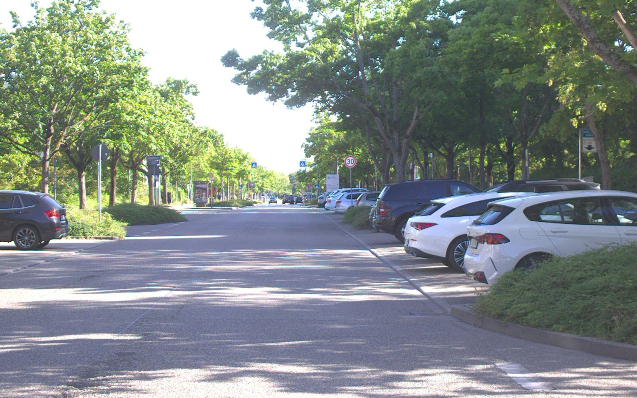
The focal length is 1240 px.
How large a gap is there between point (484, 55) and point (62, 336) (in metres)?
23.2

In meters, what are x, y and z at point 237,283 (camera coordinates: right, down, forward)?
(-1.37, 1.42, 20.79)

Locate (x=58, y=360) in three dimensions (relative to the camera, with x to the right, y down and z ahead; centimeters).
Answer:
(-234, 144, 1110)

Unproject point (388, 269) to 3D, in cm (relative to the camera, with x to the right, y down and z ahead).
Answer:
(141, 141, 2501)

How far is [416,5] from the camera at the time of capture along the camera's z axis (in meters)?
51.9

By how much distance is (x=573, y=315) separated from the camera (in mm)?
12666

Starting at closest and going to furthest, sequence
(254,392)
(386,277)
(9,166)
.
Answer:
(254,392)
(386,277)
(9,166)

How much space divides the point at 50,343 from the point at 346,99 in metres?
45.4

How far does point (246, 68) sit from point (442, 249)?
27.1m

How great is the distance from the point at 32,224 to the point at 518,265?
18.9 metres

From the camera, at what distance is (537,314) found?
43.3ft

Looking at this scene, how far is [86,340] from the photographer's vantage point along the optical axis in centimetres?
1262

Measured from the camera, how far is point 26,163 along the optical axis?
68.1 meters

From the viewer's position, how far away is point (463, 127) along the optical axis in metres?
58.4

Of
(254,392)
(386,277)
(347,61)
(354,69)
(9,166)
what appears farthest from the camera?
(9,166)

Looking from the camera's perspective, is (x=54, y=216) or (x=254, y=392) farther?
(x=54, y=216)

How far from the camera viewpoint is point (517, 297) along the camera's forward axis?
14.1 m

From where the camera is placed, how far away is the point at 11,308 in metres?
16.7

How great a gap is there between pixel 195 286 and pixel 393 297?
3.47 m

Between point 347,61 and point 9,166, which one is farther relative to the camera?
point 9,166

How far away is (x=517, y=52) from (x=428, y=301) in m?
18.8

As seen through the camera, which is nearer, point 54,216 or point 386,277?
point 386,277

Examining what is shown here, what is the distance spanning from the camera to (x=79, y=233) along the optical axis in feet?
108
